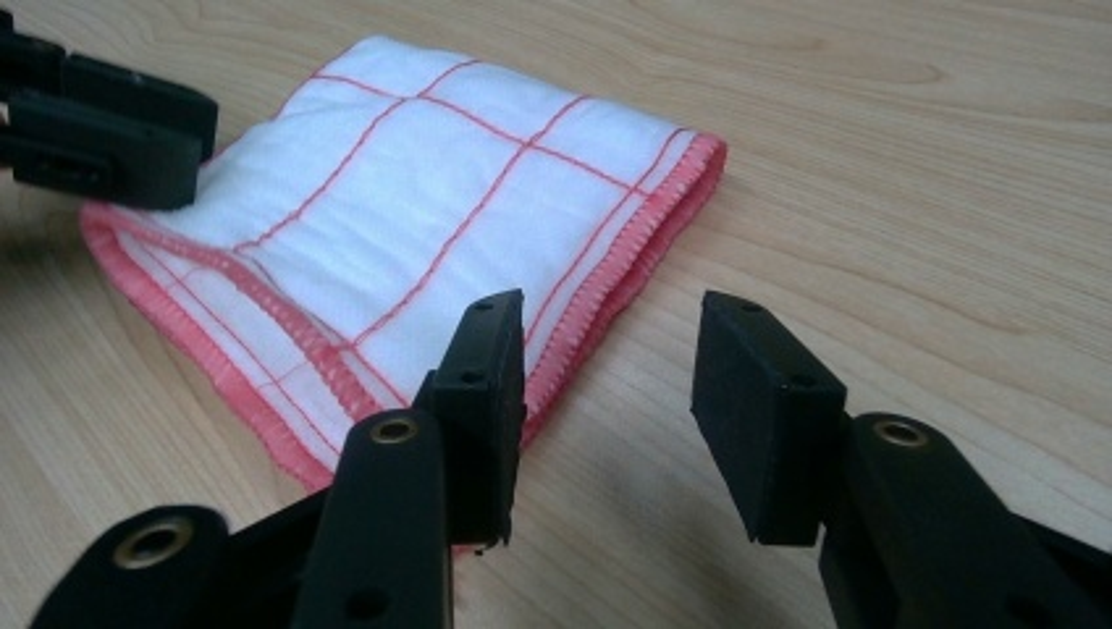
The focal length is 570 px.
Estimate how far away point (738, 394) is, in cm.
8.1
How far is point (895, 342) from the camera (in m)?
0.142
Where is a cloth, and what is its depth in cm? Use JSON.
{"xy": [434, 197], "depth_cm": 16.2}
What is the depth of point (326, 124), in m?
0.180
